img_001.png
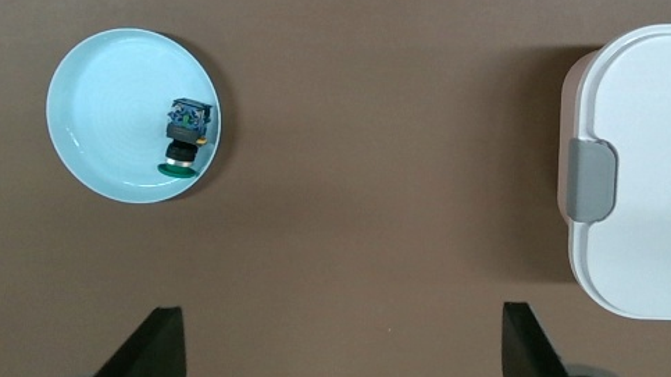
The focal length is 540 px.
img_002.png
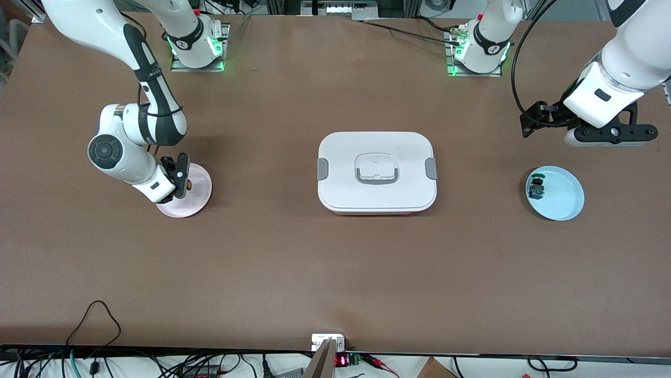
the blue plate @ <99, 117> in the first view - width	18.7 cm
